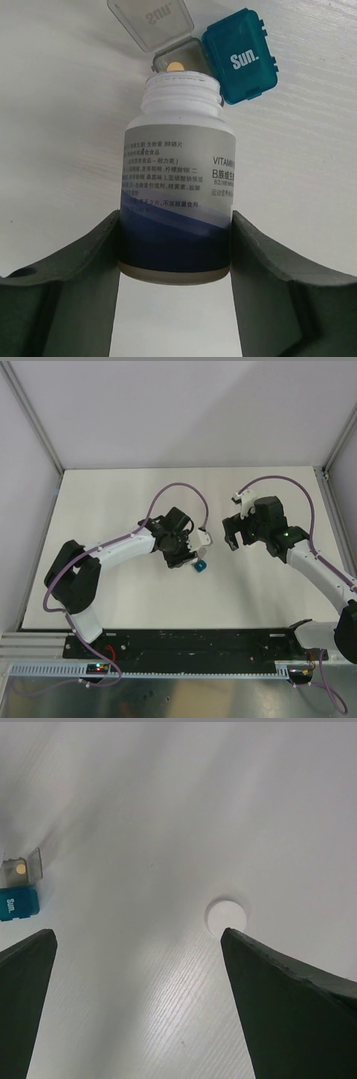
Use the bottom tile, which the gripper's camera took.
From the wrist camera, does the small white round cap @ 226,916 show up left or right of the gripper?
Right.
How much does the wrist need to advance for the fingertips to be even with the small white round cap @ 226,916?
9.1 centimeters.
